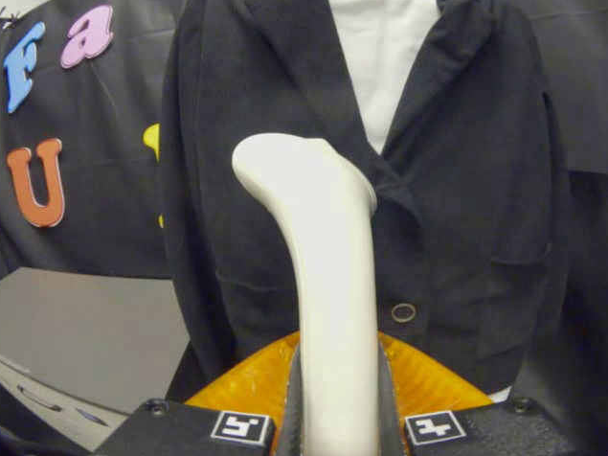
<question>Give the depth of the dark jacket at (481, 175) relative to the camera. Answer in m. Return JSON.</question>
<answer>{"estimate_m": 0.233}</answer>
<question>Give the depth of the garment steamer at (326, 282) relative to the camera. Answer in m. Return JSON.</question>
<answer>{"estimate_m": 0.119}</answer>
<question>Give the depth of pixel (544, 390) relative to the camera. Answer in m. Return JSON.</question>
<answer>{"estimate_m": 0.540}</answer>
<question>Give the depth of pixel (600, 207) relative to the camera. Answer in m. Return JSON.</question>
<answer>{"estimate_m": 0.360}</answer>
